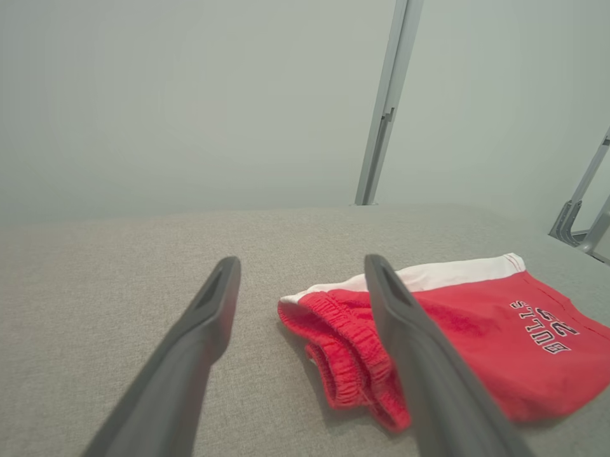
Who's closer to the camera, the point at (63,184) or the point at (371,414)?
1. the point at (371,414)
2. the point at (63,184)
1.
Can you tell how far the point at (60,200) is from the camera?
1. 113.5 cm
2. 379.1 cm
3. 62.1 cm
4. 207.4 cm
3.
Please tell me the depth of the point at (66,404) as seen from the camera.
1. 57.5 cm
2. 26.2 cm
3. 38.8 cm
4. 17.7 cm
4.
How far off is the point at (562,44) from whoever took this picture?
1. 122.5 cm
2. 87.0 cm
2.
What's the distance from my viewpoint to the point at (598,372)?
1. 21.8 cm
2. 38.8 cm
1.
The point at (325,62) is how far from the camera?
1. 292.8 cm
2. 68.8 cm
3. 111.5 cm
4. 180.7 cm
2.
